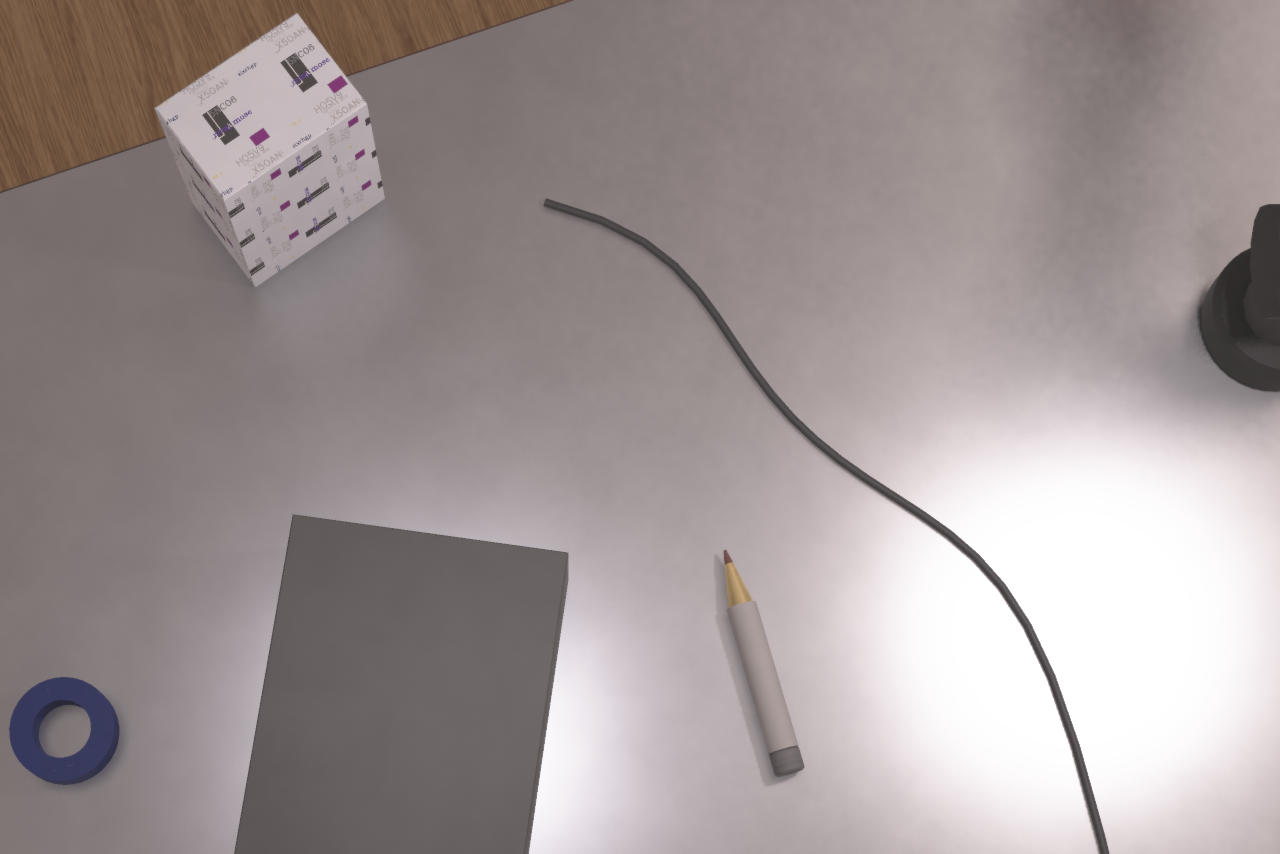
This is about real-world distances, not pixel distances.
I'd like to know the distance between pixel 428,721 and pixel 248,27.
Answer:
1.21 metres
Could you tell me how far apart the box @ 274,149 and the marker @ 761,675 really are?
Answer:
0.40 metres
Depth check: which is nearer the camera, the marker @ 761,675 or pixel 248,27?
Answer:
The marker @ 761,675
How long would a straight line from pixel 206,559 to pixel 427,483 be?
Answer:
0.13 metres
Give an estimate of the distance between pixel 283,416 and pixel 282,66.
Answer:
0.22 metres
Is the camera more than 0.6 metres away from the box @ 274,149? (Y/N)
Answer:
Y
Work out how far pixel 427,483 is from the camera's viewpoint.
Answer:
1.53 metres
